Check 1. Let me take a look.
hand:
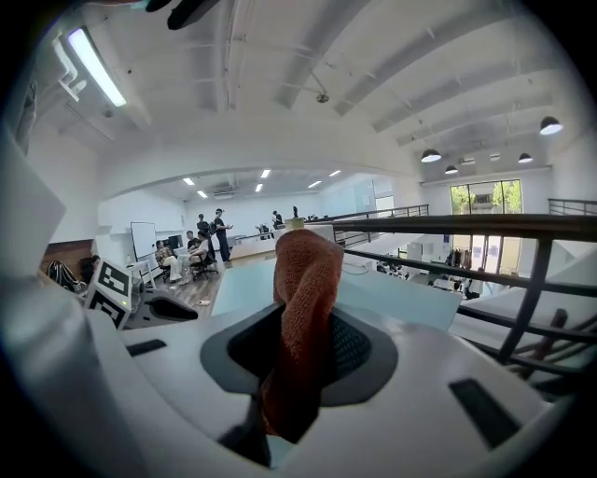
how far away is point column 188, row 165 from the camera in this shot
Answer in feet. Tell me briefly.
Estimated at 6 feet.
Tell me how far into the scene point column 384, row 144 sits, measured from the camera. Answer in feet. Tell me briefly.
12 feet or so.
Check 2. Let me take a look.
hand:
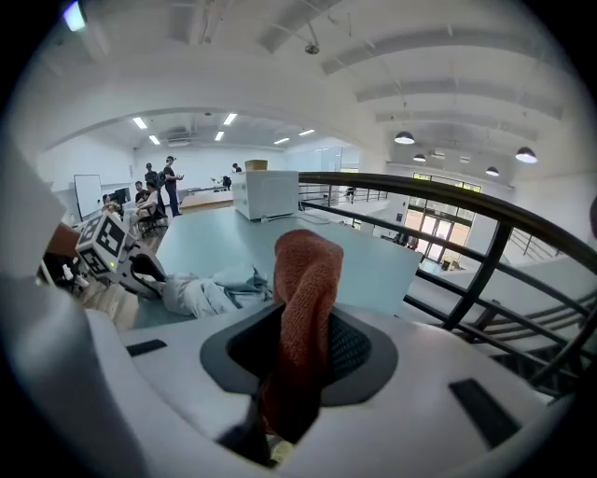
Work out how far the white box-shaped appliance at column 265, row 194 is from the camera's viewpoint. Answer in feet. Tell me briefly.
I'd say 2 feet.
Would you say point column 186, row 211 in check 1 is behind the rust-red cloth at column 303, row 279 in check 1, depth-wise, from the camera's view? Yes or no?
yes
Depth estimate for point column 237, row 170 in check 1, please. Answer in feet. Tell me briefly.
It's 8 feet away.
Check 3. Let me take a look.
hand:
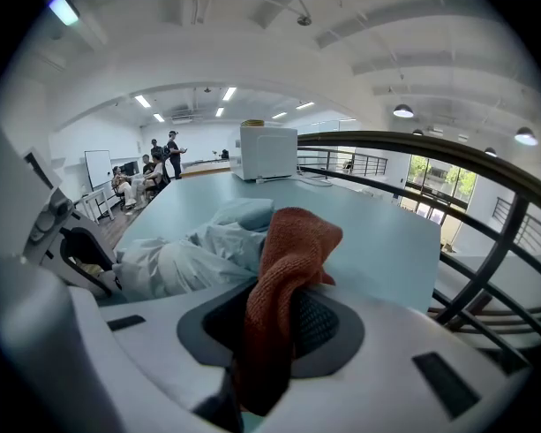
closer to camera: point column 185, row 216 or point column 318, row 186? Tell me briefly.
It's point column 185, row 216.
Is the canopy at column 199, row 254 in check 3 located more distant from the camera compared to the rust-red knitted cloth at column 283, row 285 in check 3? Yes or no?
yes
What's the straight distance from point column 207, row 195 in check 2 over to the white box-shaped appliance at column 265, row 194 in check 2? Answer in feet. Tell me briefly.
5 feet
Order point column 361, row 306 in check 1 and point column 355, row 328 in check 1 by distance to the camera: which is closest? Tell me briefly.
Point column 355, row 328 in check 1 is in front.
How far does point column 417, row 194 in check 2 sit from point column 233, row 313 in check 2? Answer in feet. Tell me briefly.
Just about 2 feet.
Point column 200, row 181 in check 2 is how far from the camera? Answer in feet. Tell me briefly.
Somewhere near 15 feet.
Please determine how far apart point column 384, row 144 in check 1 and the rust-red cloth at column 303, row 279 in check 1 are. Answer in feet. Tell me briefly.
About 17 feet, straight-line.
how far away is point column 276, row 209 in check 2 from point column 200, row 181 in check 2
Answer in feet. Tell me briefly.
I get 18 feet.
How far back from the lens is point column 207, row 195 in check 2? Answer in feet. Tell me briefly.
It's about 6 feet away.
